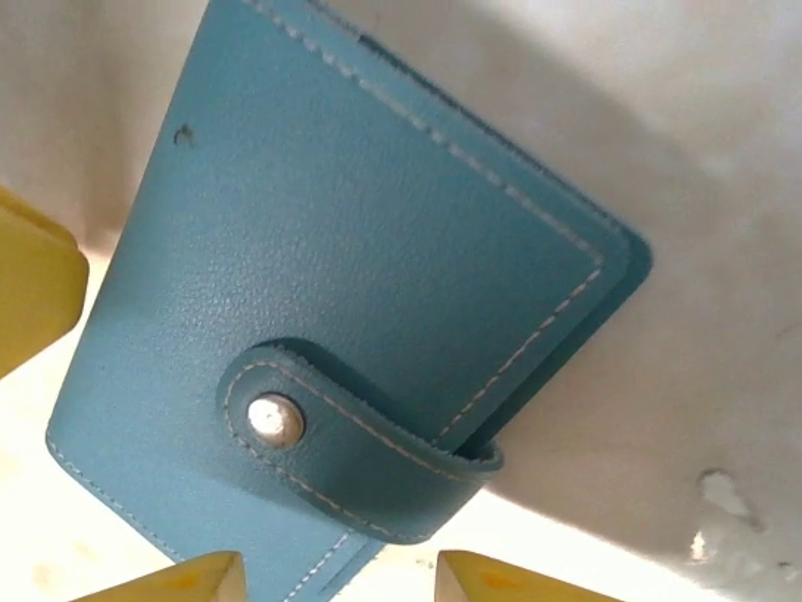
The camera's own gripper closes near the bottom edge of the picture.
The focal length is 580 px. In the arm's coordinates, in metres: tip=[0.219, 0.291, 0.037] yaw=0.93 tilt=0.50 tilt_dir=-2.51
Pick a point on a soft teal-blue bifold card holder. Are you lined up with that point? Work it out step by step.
Soft teal-blue bifold card holder: pixel (367, 281)
Where the gripper would land: (371, 538)
Gap right in the image ~ 0.001 m
Gap up in the image ~ 0.048 m
Image right, in the arm's axes = (cos(yaw), sin(yaw)) = (cos(0.93), sin(0.93)) = (0.598, 0.802)
Image up, in the arm's axes = (-sin(yaw), cos(yaw)) = (-0.802, 0.598)
Move = gap right * image right + gap up * image up = 0.001 * (0.598, 0.802) + 0.048 * (-0.802, 0.598) = (-0.038, 0.030) m
Goal = tip + move = (0.219, 0.291) + (-0.038, 0.030) = (0.181, 0.321) m
Distance to move = sqrt((-0.038)**2 + 0.030**2) = 0.048 m
Lined up (within 0.02 m)? 0.048 >= 0.02, so no
